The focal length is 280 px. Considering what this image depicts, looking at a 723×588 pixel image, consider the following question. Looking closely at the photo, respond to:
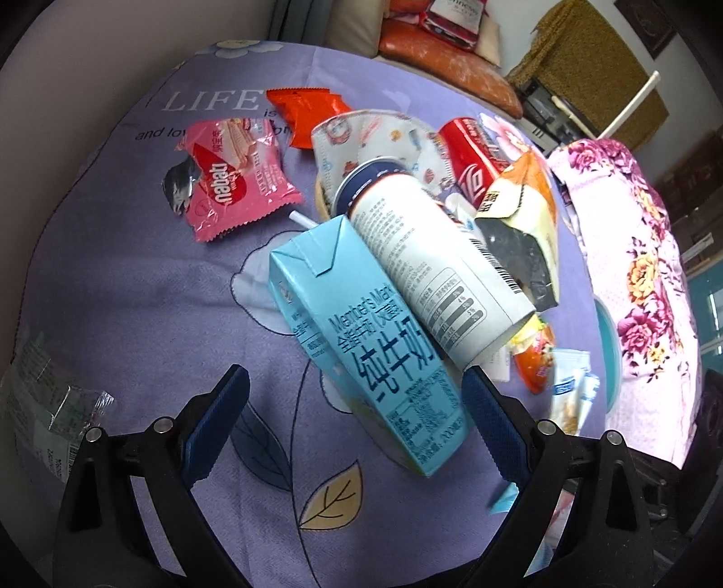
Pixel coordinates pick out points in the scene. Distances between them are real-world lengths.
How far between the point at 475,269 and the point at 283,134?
0.191m

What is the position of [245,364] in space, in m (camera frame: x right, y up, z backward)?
(-0.057, -0.037, -0.136)

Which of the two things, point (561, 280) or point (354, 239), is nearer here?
point (354, 239)

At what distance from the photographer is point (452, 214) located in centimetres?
11.9

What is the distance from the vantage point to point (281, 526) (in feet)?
0.358

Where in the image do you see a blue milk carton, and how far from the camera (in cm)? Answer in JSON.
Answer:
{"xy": [366, 344], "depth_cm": 10.5}

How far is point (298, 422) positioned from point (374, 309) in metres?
0.076

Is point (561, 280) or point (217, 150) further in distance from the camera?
point (561, 280)

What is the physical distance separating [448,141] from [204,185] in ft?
0.695

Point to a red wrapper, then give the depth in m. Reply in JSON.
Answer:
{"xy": [307, 113], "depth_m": 0.182}

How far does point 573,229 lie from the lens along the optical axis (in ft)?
1.012

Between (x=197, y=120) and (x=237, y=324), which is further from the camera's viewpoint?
(x=197, y=120)

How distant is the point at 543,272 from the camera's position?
0.536ft

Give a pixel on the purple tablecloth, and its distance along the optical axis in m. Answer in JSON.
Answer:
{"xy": [136, 308], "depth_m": 0.124}

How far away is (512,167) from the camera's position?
17.0cm

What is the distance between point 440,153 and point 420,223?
91mm

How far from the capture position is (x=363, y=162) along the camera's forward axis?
145 mm

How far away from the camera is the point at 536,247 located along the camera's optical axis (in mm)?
157

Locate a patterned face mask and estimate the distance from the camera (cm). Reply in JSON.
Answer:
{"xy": [375, 140], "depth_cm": 14.6}

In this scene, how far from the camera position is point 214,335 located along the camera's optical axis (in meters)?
0.136

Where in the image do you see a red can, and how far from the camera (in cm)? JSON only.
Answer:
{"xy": [470, 158], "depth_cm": 20.8}

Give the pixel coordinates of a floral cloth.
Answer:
[633, 272]

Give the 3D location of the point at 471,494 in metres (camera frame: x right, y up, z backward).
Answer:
(0.082, -0.139, -0.144)
